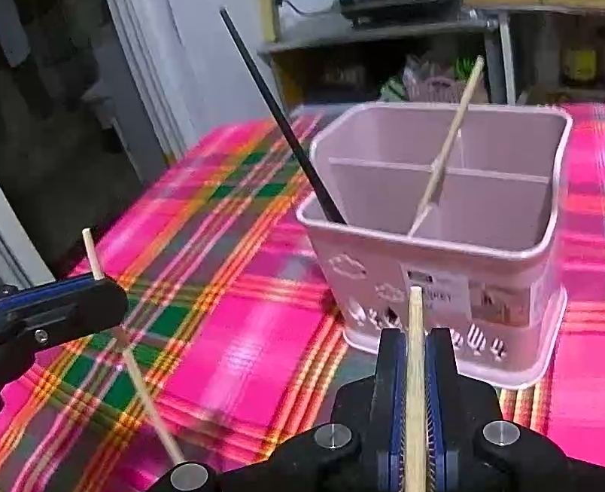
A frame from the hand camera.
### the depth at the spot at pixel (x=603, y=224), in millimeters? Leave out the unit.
326

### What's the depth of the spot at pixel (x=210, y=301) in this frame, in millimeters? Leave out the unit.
415

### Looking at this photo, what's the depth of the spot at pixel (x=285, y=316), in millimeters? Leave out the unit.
369

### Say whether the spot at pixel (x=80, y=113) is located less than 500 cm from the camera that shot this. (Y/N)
Y

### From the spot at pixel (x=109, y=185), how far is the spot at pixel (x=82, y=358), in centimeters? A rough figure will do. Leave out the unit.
243

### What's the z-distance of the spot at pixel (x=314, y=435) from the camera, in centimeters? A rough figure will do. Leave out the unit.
8

